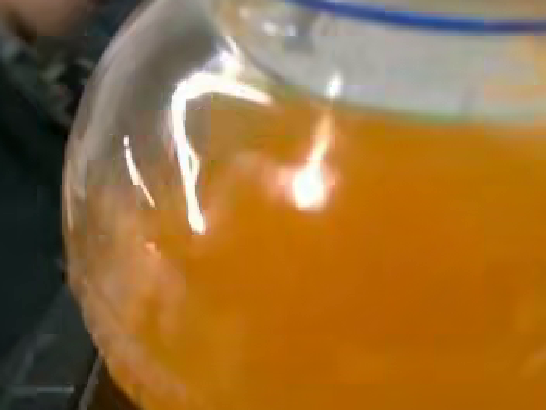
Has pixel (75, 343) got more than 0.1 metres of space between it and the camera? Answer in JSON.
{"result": false}
